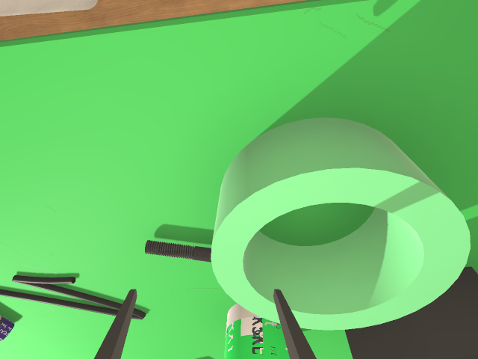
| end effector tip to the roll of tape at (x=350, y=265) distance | 3.8 inches. |
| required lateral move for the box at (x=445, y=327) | Right. |
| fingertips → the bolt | 3.0 inches. |
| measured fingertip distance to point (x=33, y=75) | 5.5 inches. |
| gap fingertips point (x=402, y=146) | 4.7 inches. |
